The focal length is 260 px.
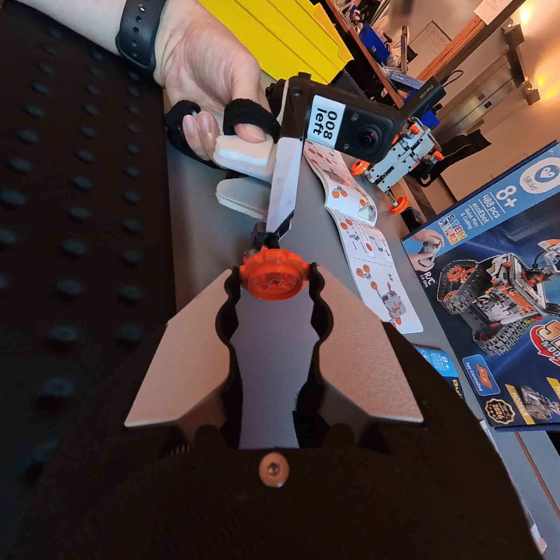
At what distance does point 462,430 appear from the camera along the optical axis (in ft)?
0.194

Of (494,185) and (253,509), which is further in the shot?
(494,185)

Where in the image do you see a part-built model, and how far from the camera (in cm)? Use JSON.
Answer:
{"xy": [400, 156], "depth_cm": 49.3}

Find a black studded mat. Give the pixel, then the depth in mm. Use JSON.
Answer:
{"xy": [54, 182], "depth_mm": 131}

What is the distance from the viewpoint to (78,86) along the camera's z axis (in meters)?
0.172

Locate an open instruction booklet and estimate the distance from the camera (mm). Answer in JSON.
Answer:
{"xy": [353, 232], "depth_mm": 355}

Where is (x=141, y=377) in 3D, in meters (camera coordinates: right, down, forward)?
(-0.039, 0.028, 0.072)

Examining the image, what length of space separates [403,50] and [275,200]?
2.889 meters

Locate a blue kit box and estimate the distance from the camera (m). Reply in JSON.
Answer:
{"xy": [520, 298], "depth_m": 0.340}

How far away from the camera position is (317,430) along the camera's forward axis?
0.178m

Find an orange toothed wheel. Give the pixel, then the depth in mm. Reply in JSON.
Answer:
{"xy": [273, 279], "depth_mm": 135}

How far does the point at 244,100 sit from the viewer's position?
17.4cm

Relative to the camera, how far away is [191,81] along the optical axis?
8.51 inches

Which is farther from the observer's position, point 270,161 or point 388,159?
point 388,159

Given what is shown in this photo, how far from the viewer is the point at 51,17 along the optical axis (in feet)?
0.619

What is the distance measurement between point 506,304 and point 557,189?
0.153 m

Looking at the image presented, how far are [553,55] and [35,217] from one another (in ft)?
27.356

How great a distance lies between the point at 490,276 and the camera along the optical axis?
0.369 meters

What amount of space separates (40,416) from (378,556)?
0.112 metres

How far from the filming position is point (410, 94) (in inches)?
83.75

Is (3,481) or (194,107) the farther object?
(194,107)

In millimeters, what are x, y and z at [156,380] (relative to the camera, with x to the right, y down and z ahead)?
(-35, 28, 71)
